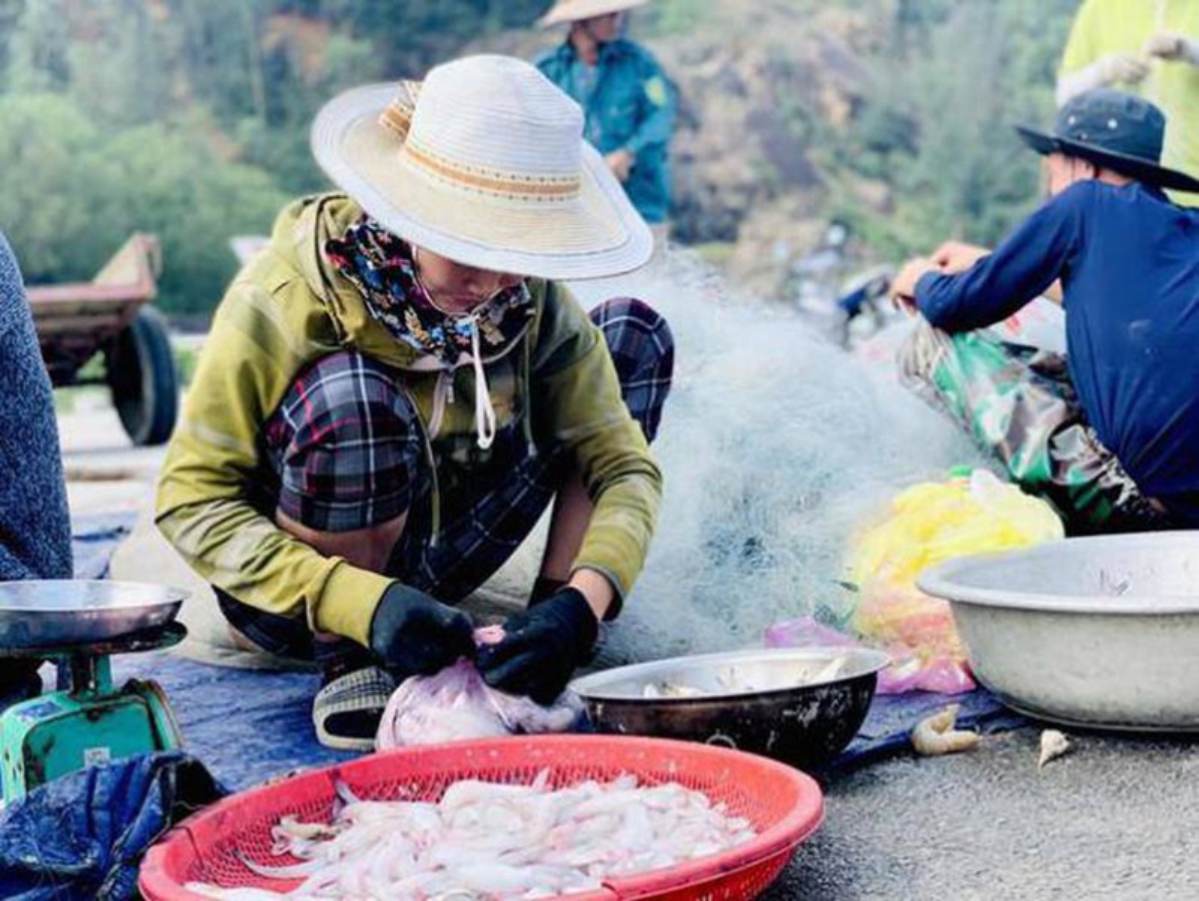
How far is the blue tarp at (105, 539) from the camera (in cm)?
464.1
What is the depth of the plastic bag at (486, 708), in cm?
242.2
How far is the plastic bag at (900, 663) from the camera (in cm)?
303.1
